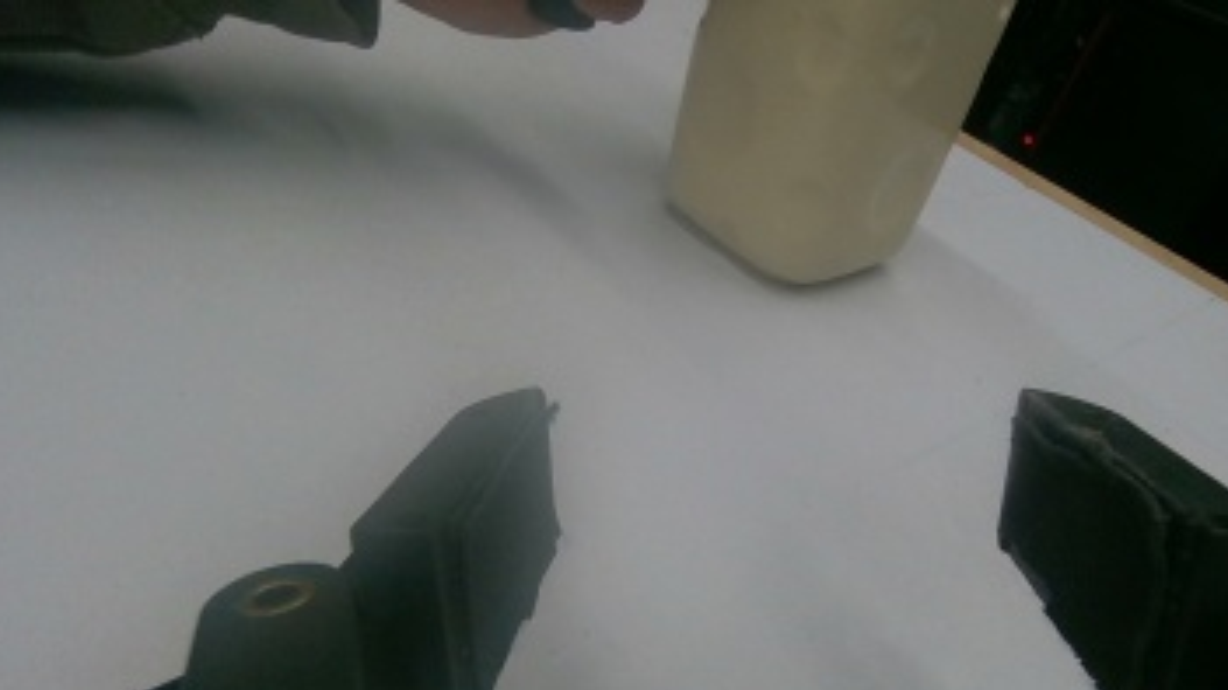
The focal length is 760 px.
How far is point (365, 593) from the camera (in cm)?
6.8
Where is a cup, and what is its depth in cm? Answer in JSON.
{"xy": [820, 134], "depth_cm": 23.5}
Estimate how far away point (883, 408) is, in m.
0.236
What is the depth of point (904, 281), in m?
0.306
